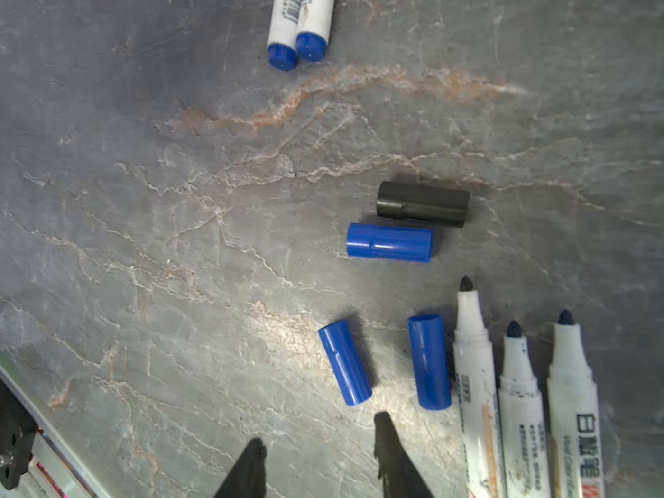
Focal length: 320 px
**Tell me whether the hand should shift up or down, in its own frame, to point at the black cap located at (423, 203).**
up

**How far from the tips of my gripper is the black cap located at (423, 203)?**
around 8.9 cm

